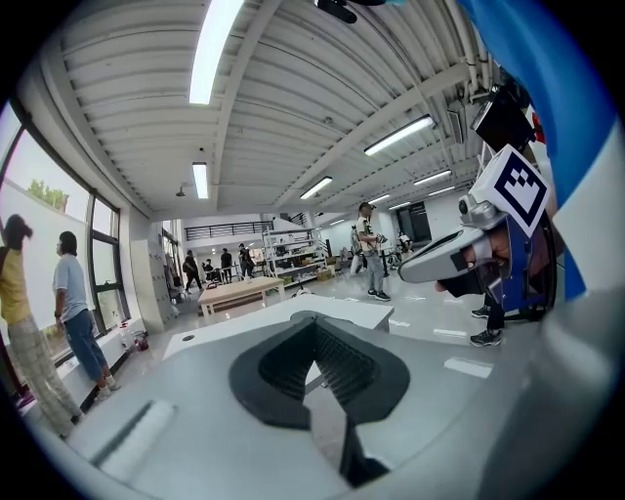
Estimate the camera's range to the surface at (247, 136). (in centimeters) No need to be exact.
182 centimeters.
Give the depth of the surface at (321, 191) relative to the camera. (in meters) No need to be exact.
4.68 meters.
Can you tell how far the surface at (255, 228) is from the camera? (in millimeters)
5469 millimeters.
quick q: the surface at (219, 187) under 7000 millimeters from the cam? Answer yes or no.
Yes.
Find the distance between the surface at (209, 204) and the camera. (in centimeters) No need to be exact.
369 centimeters.
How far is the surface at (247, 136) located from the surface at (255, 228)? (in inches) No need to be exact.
156 inches.
